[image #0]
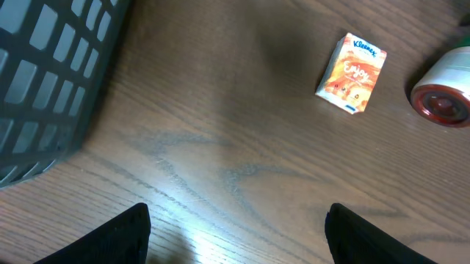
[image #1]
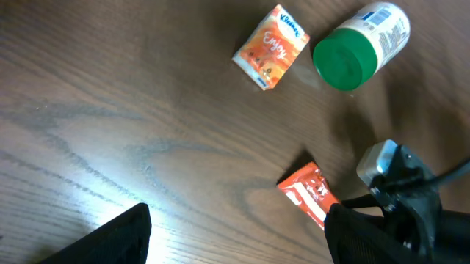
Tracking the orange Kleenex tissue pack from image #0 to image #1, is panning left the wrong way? no
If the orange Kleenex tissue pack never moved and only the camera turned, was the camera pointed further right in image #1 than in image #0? yes
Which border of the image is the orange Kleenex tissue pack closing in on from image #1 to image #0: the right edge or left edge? right edge
